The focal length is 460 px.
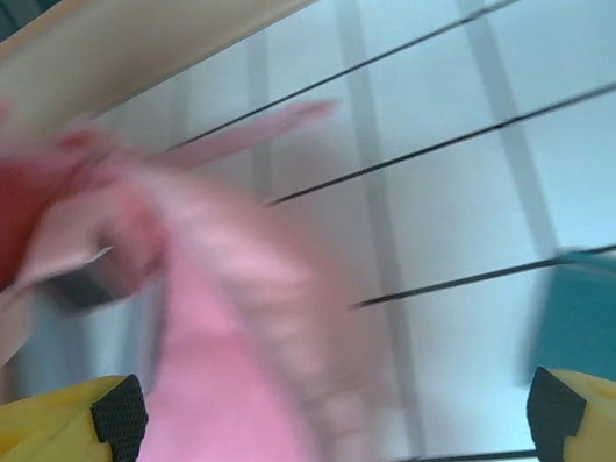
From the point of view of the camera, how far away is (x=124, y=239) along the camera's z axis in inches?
12.83

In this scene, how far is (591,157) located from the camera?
0.27 m

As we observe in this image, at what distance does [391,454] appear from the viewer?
0.902 feet

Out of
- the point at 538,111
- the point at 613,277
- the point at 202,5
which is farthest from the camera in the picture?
the point at 202,5

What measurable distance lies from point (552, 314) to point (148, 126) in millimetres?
435

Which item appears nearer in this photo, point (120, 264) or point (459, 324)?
point (459, 324)

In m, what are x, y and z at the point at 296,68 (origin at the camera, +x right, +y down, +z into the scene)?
(-0.010, -0.149, 0.420)

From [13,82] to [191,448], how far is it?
0.47m

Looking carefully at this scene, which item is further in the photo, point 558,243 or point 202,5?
point 202,5

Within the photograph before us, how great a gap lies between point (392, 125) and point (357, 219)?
78 millimetres

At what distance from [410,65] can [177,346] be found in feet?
0.91

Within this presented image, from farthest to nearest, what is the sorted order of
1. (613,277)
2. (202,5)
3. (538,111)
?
1. (202,5)
2. (538,111)
3. (613,277)

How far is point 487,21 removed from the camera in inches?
13.23

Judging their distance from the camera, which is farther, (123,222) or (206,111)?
(206,111)

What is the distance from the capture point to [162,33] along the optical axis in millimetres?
487

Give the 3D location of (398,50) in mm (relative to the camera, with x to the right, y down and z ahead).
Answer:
(74, -148, 373)

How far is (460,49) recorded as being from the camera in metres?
0.34

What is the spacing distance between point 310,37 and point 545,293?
30.5 cm

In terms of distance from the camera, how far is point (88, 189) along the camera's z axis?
1.109ft

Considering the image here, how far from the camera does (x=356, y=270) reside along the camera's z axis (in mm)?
325

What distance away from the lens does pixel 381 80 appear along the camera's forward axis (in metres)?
0.37

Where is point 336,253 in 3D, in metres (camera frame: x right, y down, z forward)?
(0.021, 0.016, 0.338)

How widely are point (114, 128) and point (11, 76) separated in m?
0.13
